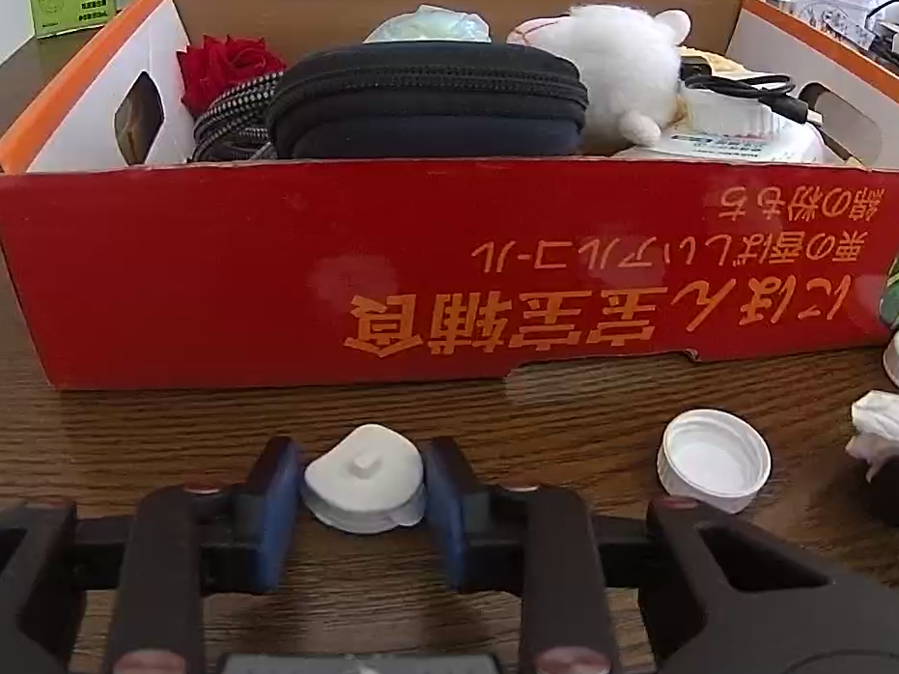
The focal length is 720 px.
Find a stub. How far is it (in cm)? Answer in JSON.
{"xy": [368, 490], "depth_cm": 15.1}
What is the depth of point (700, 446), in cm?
16.6
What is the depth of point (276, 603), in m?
0.144
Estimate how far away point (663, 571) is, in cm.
8.4
